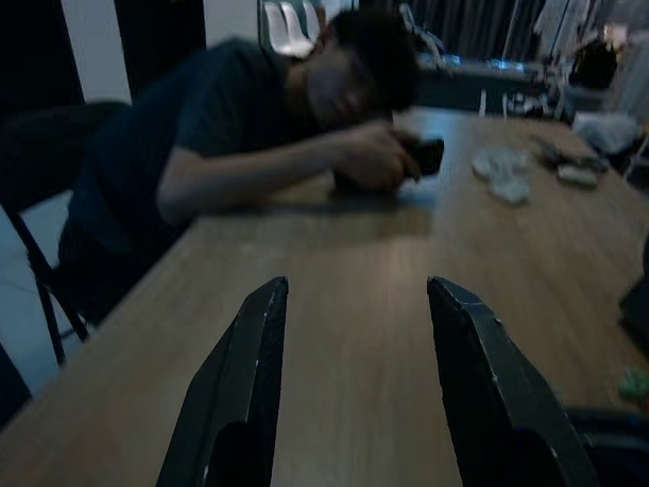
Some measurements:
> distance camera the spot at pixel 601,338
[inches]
approximately 16.8 inches
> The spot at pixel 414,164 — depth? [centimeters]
approximately 65.1 centimeters
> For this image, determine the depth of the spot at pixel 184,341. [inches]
approximately 15.7 inches
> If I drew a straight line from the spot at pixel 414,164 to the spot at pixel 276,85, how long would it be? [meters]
approximately 0.299 meters
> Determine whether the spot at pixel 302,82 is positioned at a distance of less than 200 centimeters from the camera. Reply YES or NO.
YES
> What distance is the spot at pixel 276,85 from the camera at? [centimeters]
approximately 75.9 centimeters
